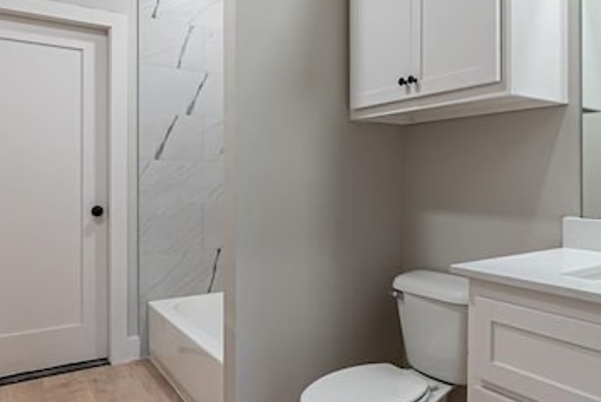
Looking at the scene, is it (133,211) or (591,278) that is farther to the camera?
(133,211)

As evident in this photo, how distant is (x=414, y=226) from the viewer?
2235 millimetres

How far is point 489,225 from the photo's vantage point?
73.8 inches

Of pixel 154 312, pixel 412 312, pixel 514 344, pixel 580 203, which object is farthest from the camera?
pixel 154 312

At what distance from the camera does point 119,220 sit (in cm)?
319

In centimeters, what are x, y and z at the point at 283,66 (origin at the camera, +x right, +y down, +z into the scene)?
(-5, -50, 197)

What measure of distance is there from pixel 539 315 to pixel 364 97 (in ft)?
3.76

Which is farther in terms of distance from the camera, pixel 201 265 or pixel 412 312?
pixel 201 265

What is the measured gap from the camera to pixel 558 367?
1.05 meters

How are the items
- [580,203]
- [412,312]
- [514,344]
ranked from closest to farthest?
[514,344], [580,203], [412,312]

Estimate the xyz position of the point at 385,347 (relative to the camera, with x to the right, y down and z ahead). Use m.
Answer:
(0.37, 0.63, 2.26)

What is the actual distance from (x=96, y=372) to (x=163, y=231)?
825 mm

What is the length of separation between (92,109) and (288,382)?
2.00 meters

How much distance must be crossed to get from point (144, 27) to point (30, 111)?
0.76 metres

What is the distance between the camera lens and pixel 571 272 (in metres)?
1.21

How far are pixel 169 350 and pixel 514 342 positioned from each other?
6.85 ft

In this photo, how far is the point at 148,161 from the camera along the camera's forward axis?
3.26 m

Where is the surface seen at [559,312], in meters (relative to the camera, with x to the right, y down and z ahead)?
(0.54, 0.23, 1.04)

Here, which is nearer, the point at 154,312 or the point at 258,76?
the point at 258,76

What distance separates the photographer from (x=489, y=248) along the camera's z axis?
1.88 m

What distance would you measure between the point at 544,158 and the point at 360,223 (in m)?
0.81

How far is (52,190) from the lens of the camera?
313 cm

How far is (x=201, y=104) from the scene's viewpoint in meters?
3.40
